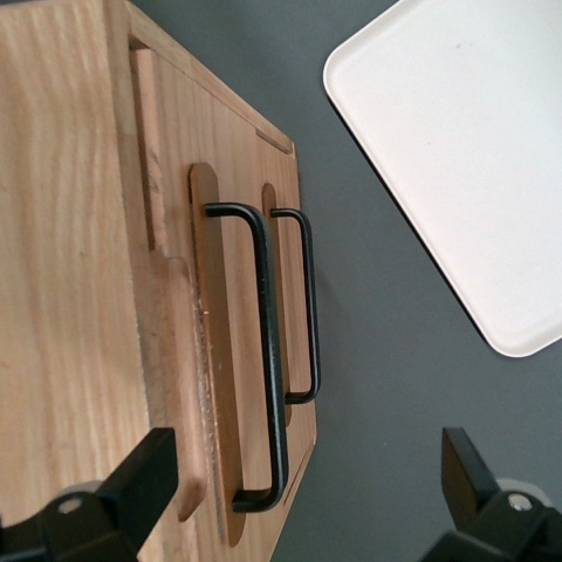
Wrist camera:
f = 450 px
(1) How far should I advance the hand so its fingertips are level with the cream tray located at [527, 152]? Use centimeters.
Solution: I'd say 32.5 cm.
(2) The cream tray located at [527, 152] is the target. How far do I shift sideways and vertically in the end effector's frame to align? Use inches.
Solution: Shift 8.1 in to the right and 5.7 in up.
